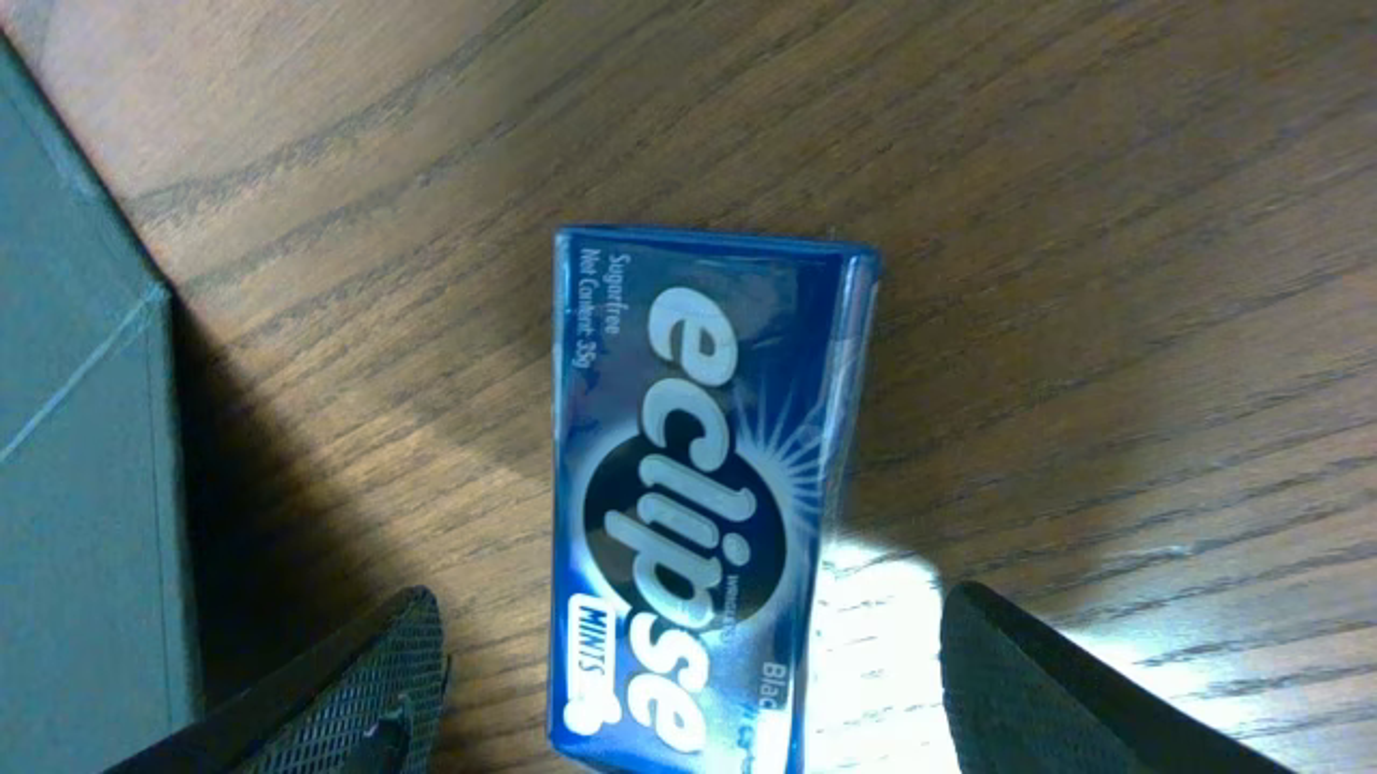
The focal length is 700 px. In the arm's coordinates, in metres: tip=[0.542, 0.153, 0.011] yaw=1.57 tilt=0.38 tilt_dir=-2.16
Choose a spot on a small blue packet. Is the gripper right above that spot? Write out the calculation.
Small blue packet: at (711, 321)
Going straight down, the gripper lands at: (680, 639)
Offset right in the image ≈ 0.005 m
Offset up in the image ≈ 0.044 m
Image right, in the arm's axes = (cos(yaw), sin(yaw)) = (cos(1.57), sin(1.57)) = (0.001, 1.000)
Image up, in the arm's axes = (-sin(yaw), cos(yaw)) = (-1.000, 0.001)
Move = offset right × image right + offset up × image up = 0.005 × (0.001, 1.000) + 0.044 × (-1.000, 0.001) = (-0.044, 0.005) m
Goal = tip + move = (0.542, 0.153) + (-0.044, 0.005) = (0.498, 0.158) m
Length of the move = √((-0.044)² + 0.005²) = 0.044 m
Lined up (within 0.02 m)? 0.044 ≥ 0.02, so no
